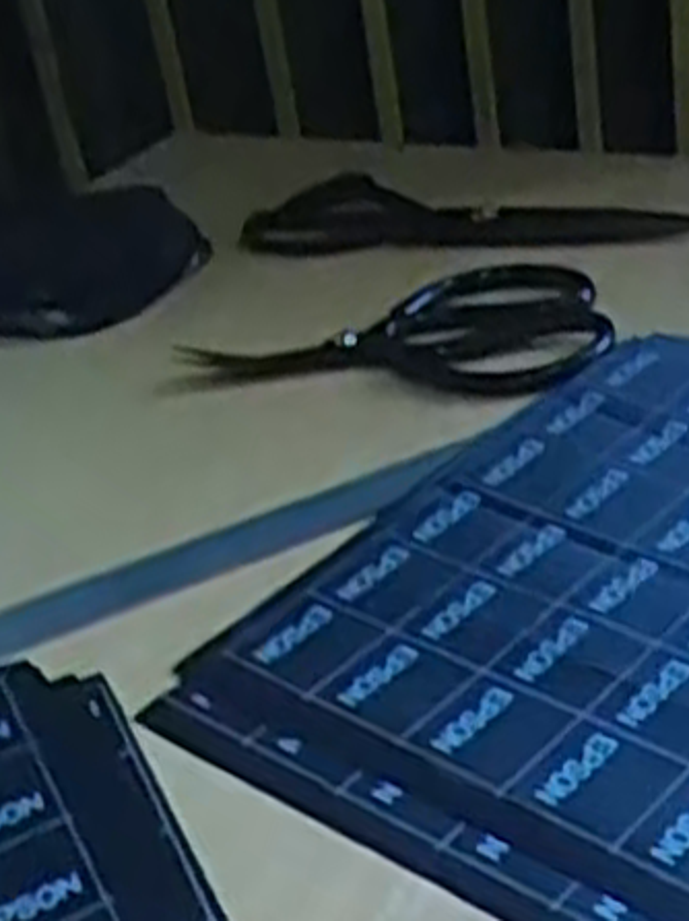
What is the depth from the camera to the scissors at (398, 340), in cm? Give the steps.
Edges: (209, 378), (593, 283)
Real size across the view ~ 17.7 cm
Size in pixels = sqrt((593 - 209)**2 + (378 - 283)**2) = 396 px
Focal length ~ 1540 px
Depth = focal length * real size / size in pixels = 1540 * 17.7 / 396 = 68.8 cm
